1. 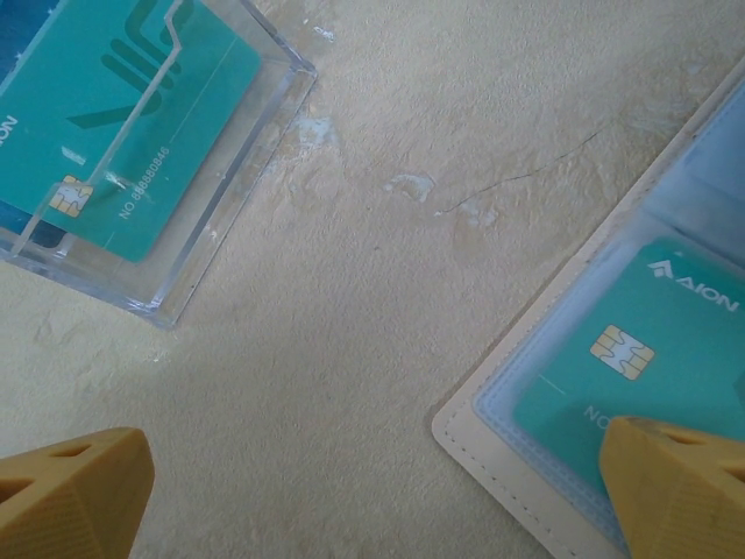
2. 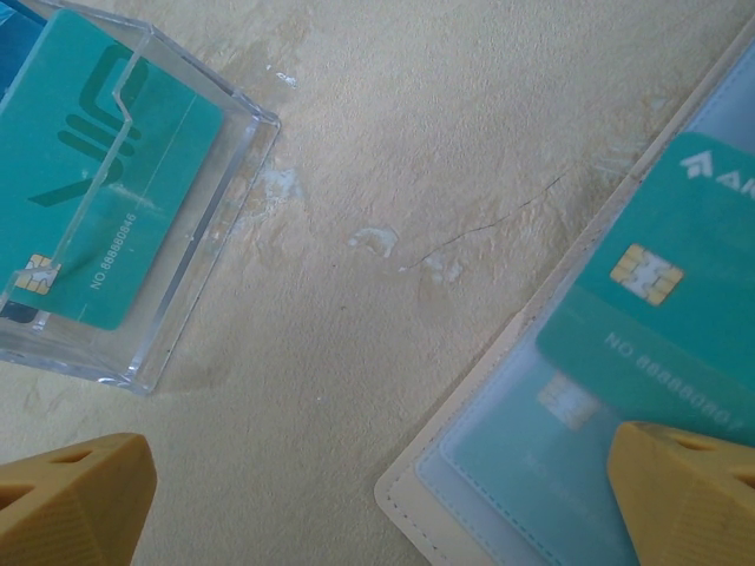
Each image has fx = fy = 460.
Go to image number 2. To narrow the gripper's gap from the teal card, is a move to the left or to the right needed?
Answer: Right
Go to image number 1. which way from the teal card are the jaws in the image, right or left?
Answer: Right
